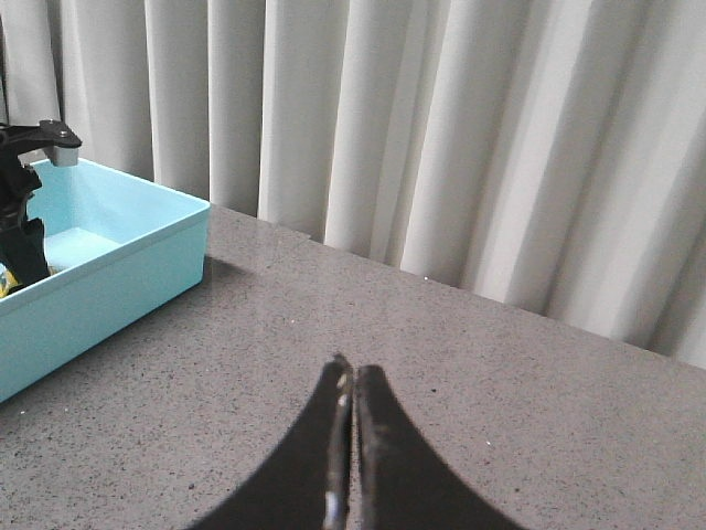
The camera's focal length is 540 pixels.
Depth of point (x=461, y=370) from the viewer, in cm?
57.0 cm or so.
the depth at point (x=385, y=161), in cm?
Estimated at 72.7 cm.
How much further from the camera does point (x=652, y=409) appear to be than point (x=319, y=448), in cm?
Depth difference is 47.0 cm.
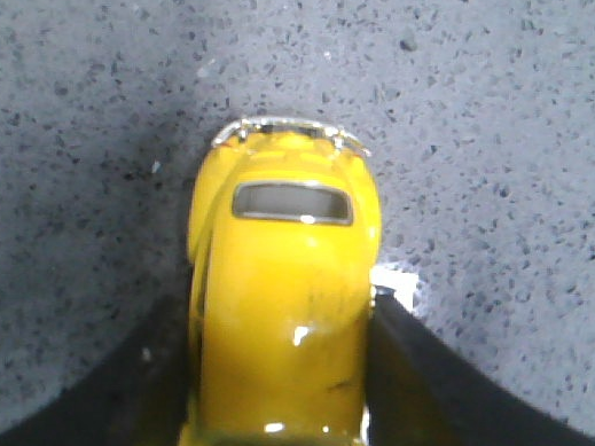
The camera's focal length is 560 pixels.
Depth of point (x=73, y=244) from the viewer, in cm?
14.2 cm or so.
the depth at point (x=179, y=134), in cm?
Estimated at 14.6 cm.
